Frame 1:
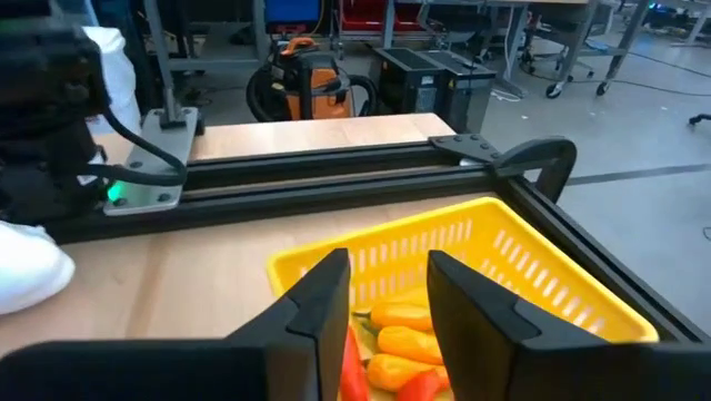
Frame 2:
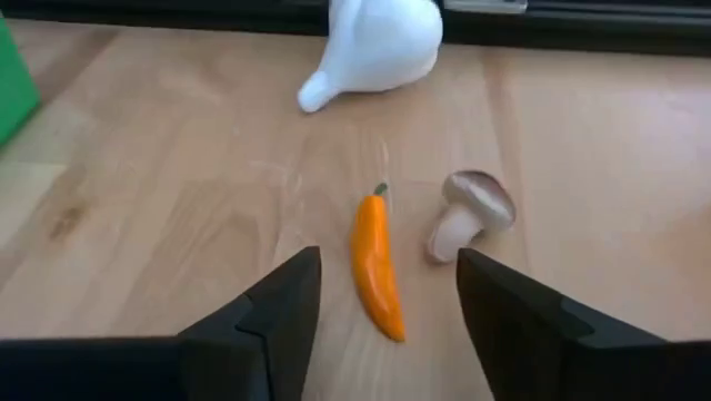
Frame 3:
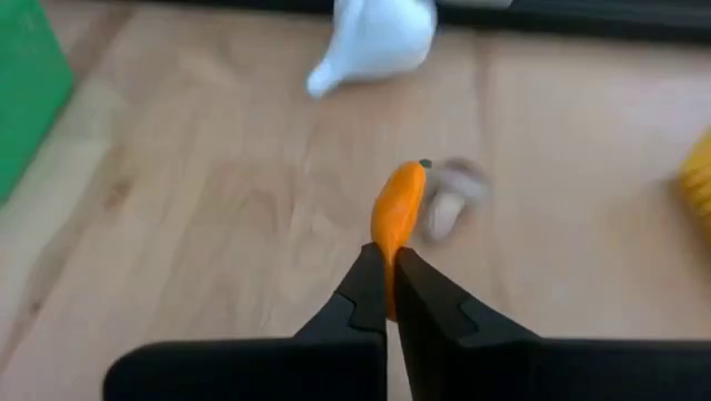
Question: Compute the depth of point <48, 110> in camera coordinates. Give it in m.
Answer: 0.19 meters

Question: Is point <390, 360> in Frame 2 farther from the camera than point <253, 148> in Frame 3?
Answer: no

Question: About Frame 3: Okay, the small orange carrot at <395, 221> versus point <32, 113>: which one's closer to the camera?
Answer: the small orange carrot at <395, 221>

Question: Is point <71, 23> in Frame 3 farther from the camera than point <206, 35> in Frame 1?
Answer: no

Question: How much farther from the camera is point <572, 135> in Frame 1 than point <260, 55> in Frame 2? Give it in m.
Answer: 2.31 meters

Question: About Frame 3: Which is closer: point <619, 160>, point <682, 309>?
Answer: point <682, 309>

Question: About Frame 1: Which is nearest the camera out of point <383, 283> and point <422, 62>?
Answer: point <383, 283>

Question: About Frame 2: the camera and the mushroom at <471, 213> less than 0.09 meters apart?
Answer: no

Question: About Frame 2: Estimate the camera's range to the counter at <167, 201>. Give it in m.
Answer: 0.15 meters

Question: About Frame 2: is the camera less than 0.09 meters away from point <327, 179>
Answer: no

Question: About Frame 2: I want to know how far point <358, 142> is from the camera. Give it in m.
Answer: 0.17 meters

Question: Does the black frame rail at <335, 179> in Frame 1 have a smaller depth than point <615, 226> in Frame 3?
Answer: no

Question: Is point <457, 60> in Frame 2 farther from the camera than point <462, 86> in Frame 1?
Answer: no

